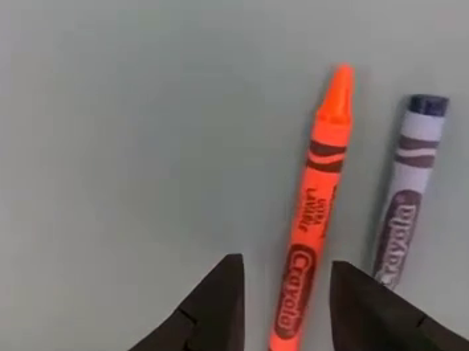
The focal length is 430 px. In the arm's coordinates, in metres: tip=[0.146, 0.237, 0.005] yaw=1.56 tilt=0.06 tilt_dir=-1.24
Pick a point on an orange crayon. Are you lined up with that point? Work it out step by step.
Orange crayon: pixel (313, 205)
Where the gripper would land: (291, 272)
Gap right in the image ~ 0.005 m
Gap up in the image ~ 0.019 m
Image right, in the arm's axes = (cos(yaw), sin(yaw)) = (cos(1.56), sin(1.56)) = (0.011, 1.000)
Image up, in the arm's axes = (-sin(yaw), cos(yaw)) = (-1.000, 0.011)
Move = gap right * image right + gap up * image up = 0.005 * (0.011, 1.000) + 0.019 * (-1.000, 0.011) = (-0.019, 0.005) m
New position = tip + move = (0.146, 0.237) + (-0.019, 0.005) = (0.127, 0.242) m
Distance to move = sqrt((-0.019)**2 + 0.005**2) = 0.01965 m
Lined up (within 0.02 m)? 0.01965 < 0.02, so yes
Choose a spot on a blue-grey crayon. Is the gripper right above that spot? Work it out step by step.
Blue-grey crayon: pixel (402, 212)
Where the gripper would land: (291, 272)
Gap right in the image ~ 0.026 m
Gap up in the image ~ 0.019 m
Image right, in the arm's axes = (cos(yaw), sin(yaw)) = (cos(1.56), sin(1.56)) = (0.011, 1.000)
Image up, in the arm's axes = (-sin(yaw), cos(yaw)) = (-1.000, 0.011)
Move = gap right * image right + gap up * image up = 0.026 * (0.011, 1.000) + 0.019 * (-1.000, 0.011) = (-0.019, 0.026) m
New position = tip + move = (0.146, 0.237) + (-0.019, 0.026) = (0.127, 0.263) m
Distance to move = sqrt((-0.019)**2 + 0.026**2) = 0.032 m
Lined up (within 0.02 m)? 0.032 >= 0.02, so no
